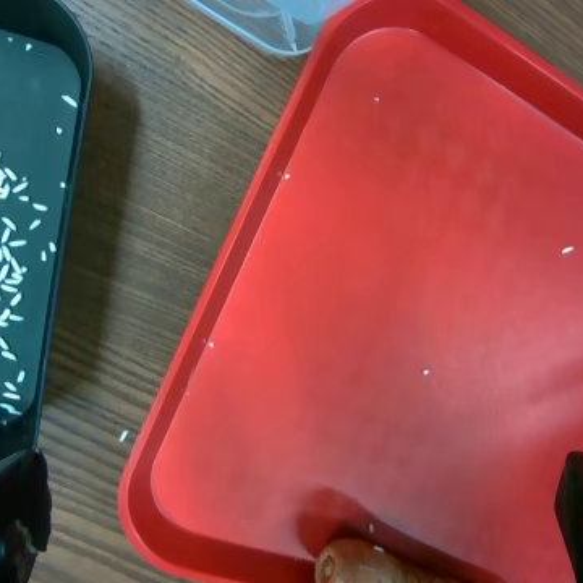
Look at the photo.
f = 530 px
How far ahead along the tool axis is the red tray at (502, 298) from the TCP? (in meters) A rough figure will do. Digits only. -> 0.18
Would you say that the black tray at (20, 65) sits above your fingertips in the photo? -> yes
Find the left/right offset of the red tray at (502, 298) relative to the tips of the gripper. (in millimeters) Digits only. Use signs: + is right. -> +106
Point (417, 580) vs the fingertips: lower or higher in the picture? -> lower
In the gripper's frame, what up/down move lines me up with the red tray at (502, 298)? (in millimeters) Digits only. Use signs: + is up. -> -55
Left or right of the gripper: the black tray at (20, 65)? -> left
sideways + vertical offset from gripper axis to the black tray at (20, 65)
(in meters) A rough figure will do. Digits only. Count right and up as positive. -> -0.11, +0.06
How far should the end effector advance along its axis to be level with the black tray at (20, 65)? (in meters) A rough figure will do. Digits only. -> 0.15
